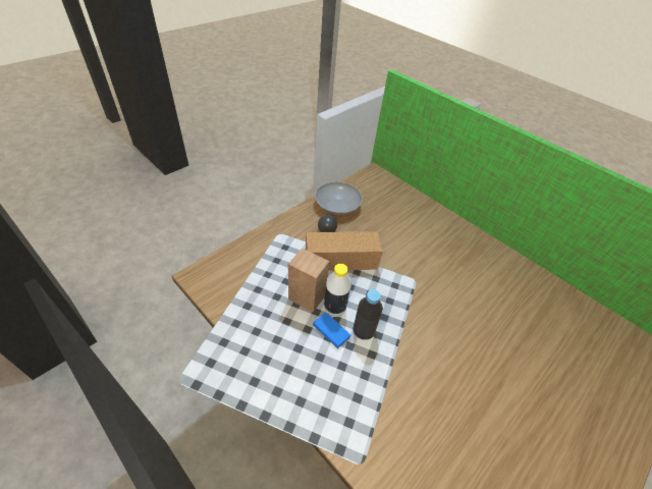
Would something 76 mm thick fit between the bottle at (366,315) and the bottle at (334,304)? no
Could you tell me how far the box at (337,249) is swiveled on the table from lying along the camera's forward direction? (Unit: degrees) around 81°
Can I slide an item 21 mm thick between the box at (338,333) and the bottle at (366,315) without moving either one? no
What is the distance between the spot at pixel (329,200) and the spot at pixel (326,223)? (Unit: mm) around 173 mm
